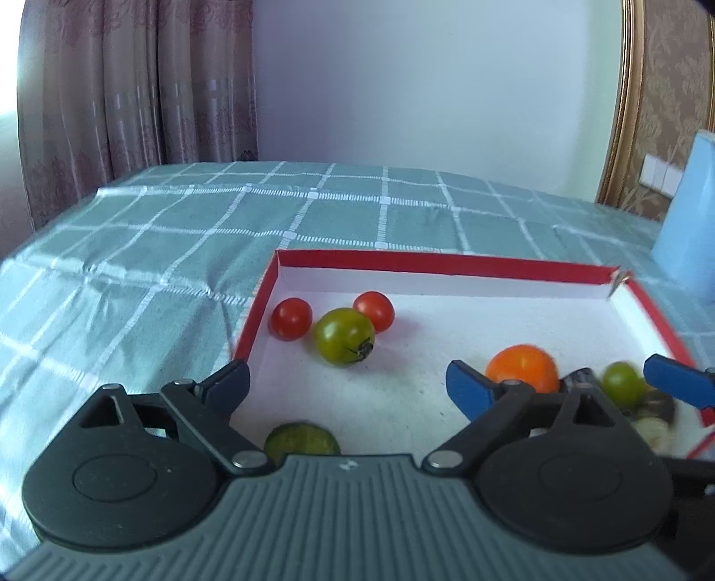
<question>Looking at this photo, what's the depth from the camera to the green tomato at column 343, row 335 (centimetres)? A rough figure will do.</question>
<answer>Approximately 18 centimetres</answer>
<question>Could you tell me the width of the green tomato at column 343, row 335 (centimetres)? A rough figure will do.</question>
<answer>Approximately 3 centimetres</answer>
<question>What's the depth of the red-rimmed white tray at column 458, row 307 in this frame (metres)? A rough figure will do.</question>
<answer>Approximately 0.24 metres</answer>
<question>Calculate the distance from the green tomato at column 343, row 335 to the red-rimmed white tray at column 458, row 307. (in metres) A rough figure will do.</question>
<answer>Approximately 0.11 metres</answer>
